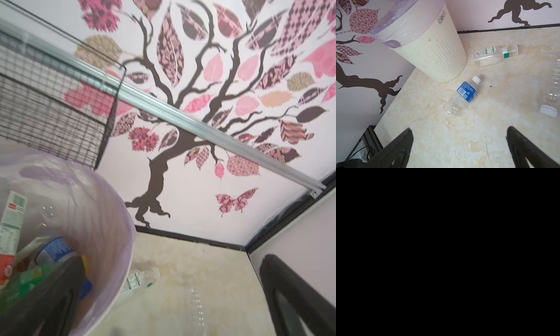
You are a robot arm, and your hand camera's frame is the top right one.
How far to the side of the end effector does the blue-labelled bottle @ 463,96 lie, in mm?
Right 17 millimeters.
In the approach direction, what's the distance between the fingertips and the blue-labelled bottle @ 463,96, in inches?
About 8.1 inches.
